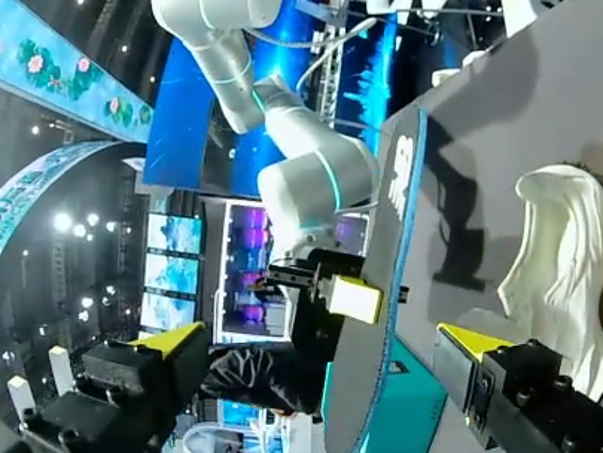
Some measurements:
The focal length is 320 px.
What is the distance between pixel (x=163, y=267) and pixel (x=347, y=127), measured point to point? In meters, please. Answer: About 5.13 meters.
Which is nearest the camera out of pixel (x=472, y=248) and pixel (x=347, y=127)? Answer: Pixel (x=472, y=248) sits closer.
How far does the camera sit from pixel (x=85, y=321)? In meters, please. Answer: Maybe 4.48 meters.
